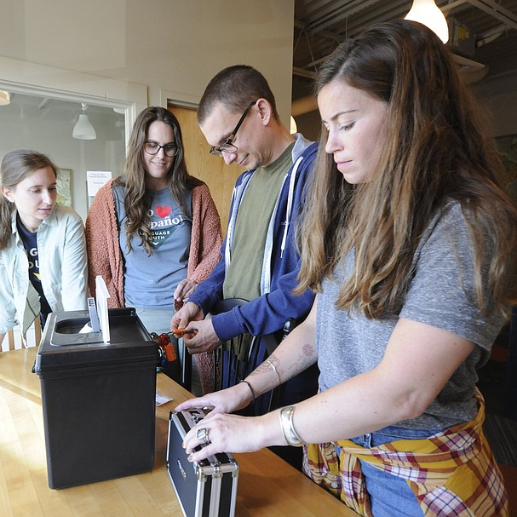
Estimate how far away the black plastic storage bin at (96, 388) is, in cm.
75.8
